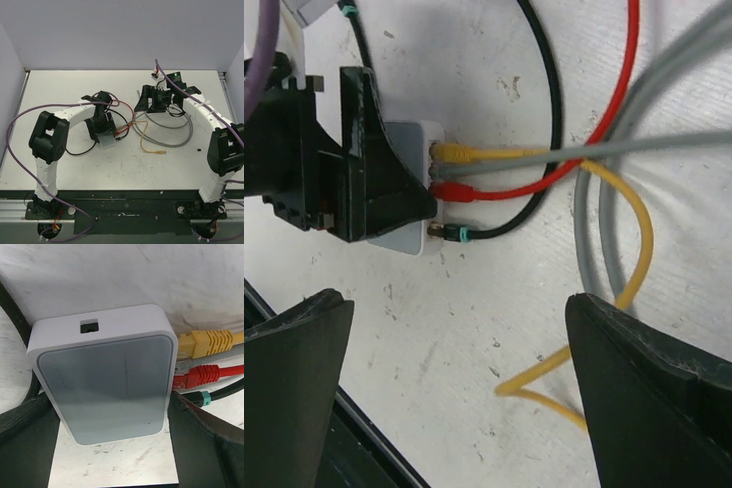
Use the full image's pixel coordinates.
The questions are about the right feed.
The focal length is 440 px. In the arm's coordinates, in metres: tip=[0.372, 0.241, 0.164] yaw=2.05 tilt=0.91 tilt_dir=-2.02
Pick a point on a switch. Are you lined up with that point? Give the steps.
Switch: pixel (406, 240)
Spot straight below the gripper: (610, 235)
Gap right in the picture ≈ -0.151 m
Gap up in the picture ≈ -0.016 m
Picture right, in the arm's axes = (cos(yaw), sin(yaw)) = (cos(2.05), sin(2.05)) = (-0.461, 0.887)
Picture up, in the arm's axes = (-sin(yaw), cos(yaw)) = (-0.887, -0.461)
Move = gap right · picture right + gap up · picture up = -0.151 · (-0.461, 0.887) + (-0.016) · (-0.887, -0.461) = (0.084, -0.127) m
New position = tip + move = (0.372, 0.241) + (0.084, -0.127) = (0.456, 0.114) m
Length of the move = √(0.084² + (-0.127)²) = 0.152 m
Lined up (within 0.02 m)? 0.152 ≥ 0.02, so no
